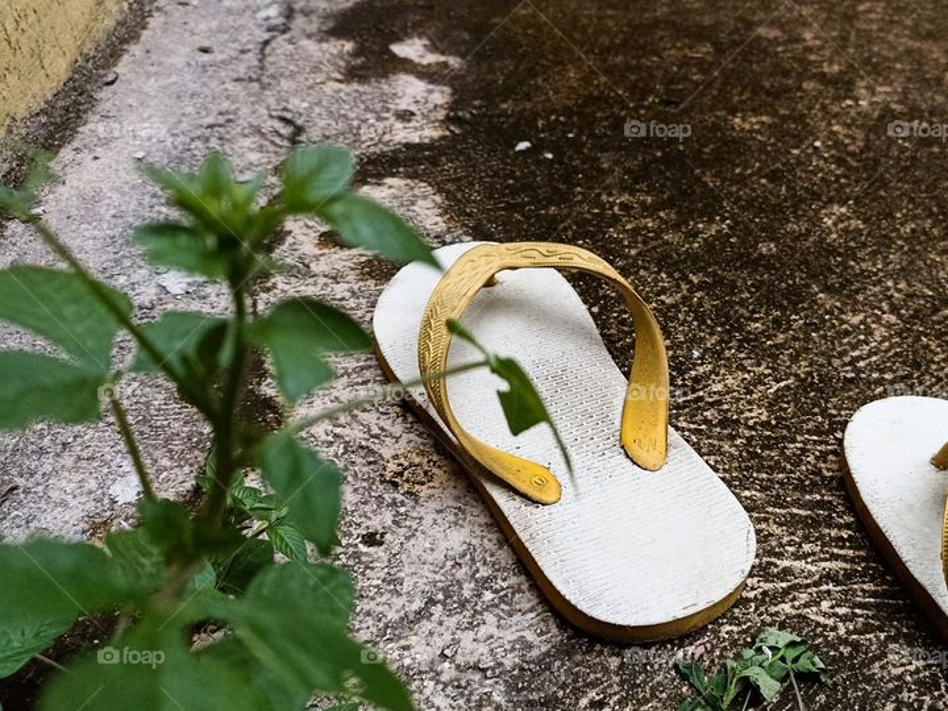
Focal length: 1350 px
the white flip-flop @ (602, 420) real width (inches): 4.3
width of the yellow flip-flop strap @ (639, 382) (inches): 4.6
